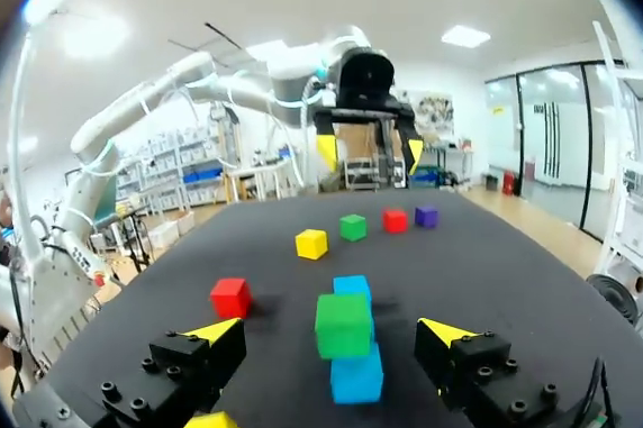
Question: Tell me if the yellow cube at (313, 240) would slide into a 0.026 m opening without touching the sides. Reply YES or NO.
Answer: NO.

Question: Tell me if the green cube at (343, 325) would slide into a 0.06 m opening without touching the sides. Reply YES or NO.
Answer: YES.

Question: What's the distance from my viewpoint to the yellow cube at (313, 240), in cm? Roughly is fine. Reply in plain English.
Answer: Relative to the camera, the yellow cube at (313, 240) sits at a depth of 31 cm.

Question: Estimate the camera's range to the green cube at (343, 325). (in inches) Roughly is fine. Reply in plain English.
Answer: Seen from the camera, the green cube at (343, 325) lies at a depth of 5 in.

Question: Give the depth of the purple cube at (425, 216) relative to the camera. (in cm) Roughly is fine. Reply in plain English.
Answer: From the viewpoint of this photo, the purple cube at (425, 216) is 39 cm away.

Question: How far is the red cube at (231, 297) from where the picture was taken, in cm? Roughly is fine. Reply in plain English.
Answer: In this image, the depth of the red cube at (231, 297) is roughly 20 cm.

